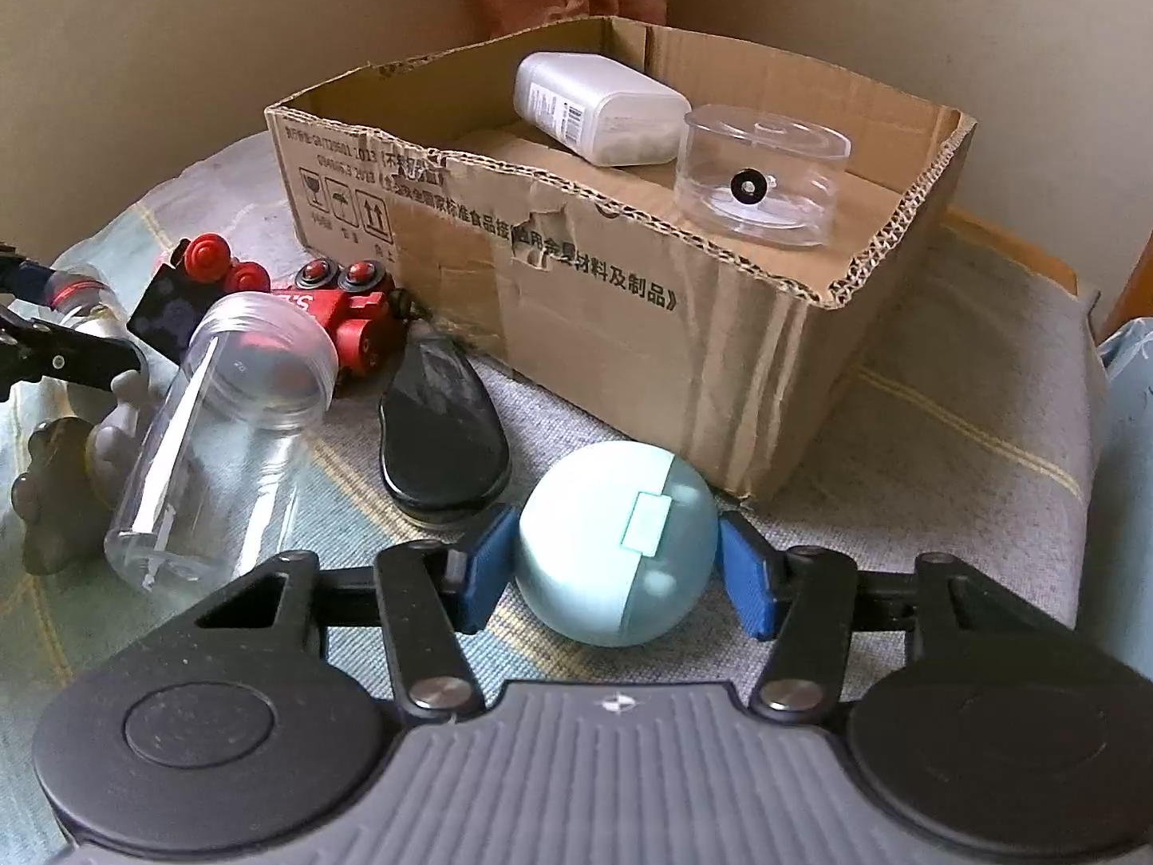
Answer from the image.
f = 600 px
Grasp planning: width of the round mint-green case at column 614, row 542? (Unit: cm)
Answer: Somewhere near 4.4cm.
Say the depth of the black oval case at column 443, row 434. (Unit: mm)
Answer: Maybe 175mm.
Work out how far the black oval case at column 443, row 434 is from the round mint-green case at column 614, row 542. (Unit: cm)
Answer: Just about 7.8cm.
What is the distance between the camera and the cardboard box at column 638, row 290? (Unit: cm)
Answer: Estimated at 14.2cm.
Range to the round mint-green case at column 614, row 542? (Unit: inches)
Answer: Its depth is about 4.7in.
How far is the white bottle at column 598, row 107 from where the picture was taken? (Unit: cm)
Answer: The camera is 26.8cm from the white bottle at column 598, row 107.
